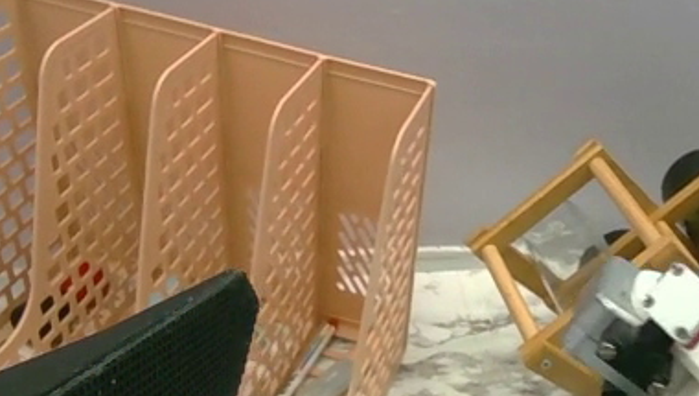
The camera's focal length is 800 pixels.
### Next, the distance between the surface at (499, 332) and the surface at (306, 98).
About 31.1 cm

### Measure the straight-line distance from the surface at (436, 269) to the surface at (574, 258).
About 19.4 cm

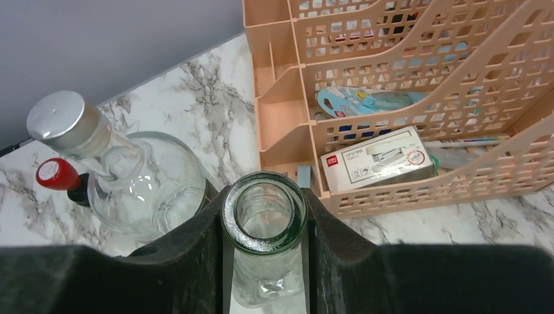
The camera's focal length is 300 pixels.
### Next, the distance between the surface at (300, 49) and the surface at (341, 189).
About 21.6 cm

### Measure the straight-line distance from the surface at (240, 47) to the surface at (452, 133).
About 34.1 cm

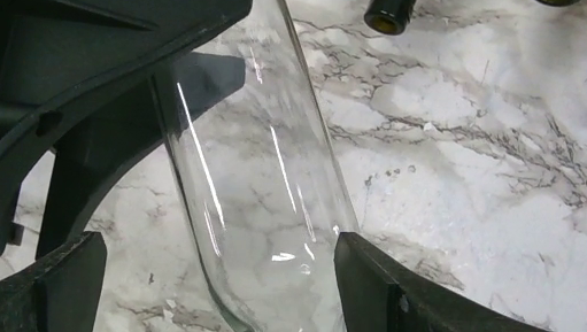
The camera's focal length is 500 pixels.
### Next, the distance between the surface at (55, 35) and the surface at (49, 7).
About 0.8 cm

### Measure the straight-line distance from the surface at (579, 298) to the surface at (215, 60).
About 36.5 cm

